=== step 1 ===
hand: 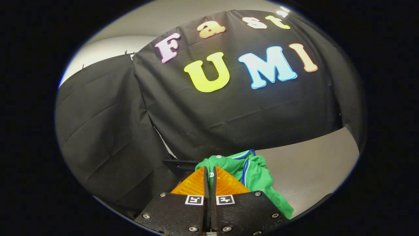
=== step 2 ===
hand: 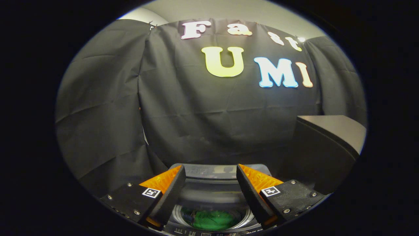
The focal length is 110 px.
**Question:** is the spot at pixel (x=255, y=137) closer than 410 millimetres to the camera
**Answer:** No.

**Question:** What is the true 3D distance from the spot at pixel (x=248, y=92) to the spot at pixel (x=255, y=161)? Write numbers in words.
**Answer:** Six hundred thirty-five millimetres.

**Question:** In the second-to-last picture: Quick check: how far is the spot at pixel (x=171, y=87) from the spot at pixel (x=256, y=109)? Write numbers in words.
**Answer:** Six hundred eighty-eight millimetres.

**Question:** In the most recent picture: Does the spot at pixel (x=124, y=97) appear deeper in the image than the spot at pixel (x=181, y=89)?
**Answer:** No.

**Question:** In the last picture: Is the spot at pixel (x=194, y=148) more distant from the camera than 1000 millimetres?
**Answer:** No.

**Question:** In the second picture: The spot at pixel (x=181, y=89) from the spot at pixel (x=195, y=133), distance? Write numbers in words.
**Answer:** Three hundred forty-nine millimetres.

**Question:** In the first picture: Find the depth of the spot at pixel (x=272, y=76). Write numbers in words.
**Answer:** Five hundred ninety-six millimetres.

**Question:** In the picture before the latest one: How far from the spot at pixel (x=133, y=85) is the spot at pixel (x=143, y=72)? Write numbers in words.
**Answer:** One hundred seventy-seven millimetres.

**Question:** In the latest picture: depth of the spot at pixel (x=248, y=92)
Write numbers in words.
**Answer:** Seven hundred fifteen millimetres.

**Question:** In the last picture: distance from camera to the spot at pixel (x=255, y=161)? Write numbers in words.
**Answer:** Seven hundred ninety-seven millimetres.

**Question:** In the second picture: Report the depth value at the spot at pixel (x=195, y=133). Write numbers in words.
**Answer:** Seven hundred sixteen millimetres.

